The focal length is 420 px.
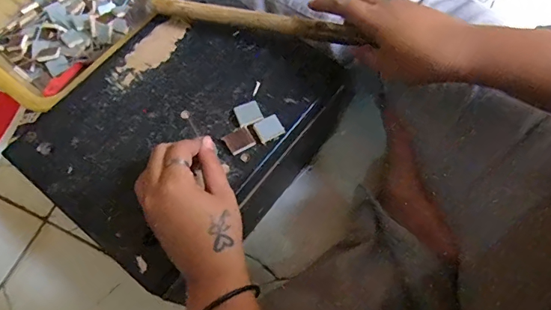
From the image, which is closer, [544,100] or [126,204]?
[544,100]

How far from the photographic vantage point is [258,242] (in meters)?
0.503

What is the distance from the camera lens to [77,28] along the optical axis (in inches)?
21.49

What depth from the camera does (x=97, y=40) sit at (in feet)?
1.777

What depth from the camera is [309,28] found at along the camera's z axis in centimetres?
40.2

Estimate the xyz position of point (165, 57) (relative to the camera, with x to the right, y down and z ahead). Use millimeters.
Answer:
(-114, -101, 440)

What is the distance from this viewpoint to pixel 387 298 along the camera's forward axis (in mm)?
392

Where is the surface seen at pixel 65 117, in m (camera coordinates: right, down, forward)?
(-0.205, -0.036, 0.414)

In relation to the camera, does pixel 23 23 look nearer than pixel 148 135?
No

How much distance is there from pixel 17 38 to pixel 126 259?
0.382 metres

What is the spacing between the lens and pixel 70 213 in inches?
14.82

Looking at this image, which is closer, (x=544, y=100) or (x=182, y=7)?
(x=544, y=100)

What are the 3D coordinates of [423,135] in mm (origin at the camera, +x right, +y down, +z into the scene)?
(153, -20, 440)

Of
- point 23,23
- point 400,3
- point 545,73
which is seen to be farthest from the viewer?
point 23,23

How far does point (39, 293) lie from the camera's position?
1.589 ft

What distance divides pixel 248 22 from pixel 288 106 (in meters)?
0.093

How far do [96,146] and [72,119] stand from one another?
0.040 meters

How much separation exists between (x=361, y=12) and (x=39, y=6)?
1.549 ft

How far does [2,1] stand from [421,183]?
59.2 cm

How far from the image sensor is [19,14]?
589 millimetres

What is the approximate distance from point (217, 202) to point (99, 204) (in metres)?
0.125

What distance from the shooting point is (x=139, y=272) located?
0.355 metres

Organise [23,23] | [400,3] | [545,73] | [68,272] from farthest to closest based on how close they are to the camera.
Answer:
[23,23], [68,272], [400,3], [545,73]
